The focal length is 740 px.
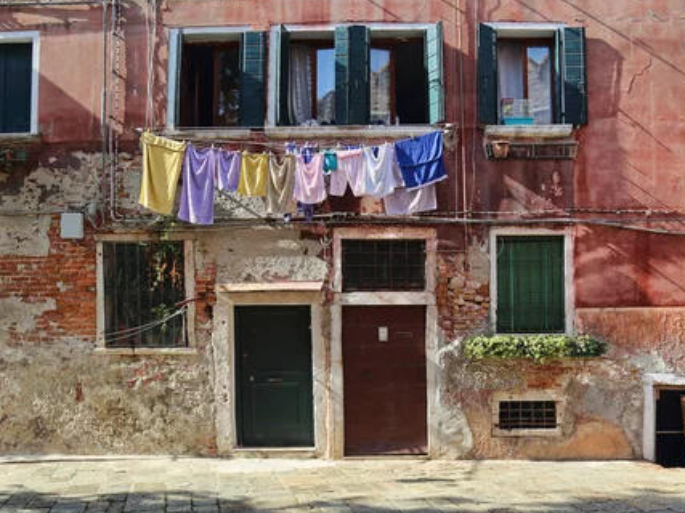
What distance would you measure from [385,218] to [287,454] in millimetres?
3104

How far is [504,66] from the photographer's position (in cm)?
932

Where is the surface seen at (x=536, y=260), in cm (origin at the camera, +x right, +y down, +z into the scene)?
(240, 5, 907)

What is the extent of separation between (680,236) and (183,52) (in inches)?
260

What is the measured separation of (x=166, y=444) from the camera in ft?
30.0

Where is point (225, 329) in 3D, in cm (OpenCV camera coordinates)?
(-143, 89, 915)

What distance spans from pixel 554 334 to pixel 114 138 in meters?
5.95

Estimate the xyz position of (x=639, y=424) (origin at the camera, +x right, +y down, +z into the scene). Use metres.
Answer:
(3.60, 2.04, 8.85)

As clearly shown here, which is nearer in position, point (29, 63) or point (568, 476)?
point (568, 476)

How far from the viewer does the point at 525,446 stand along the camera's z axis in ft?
29.2

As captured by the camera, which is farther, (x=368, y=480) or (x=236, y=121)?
(x=236, y=121)

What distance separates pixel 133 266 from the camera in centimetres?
934

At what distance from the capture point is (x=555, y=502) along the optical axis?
7.01 meters

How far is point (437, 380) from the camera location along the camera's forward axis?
29.4ft

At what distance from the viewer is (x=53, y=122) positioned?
9.38 m

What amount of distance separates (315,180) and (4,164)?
12.7 ft

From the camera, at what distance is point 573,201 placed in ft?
29.5

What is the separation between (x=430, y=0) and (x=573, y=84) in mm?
2052

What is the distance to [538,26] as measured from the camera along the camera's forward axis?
907 centimetres

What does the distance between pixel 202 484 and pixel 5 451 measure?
298 cm
